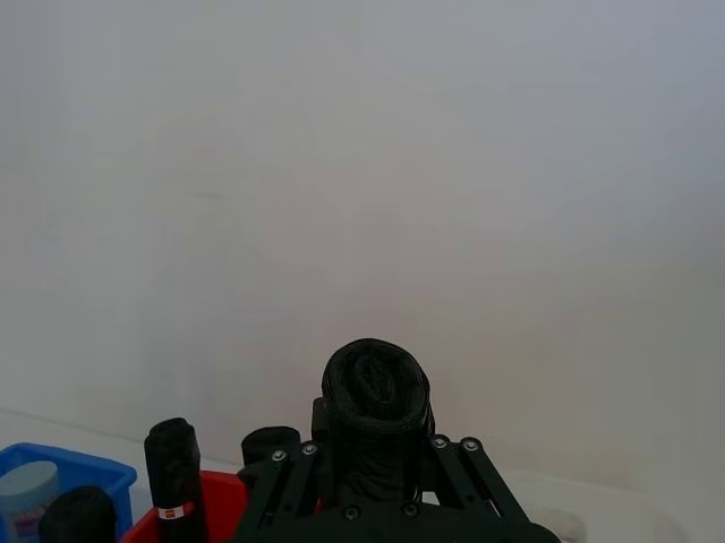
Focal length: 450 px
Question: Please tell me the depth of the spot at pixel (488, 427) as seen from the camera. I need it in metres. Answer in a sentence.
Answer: In this image, the depth of the spot at pixel (488, 427) is roughly 0.450 metres.

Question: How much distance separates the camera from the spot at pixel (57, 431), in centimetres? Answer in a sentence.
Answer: From the viewpoint of this photo, the spot at pixel (57, 431) is 64.9 centimetres away.

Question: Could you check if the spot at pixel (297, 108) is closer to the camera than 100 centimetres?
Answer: yes

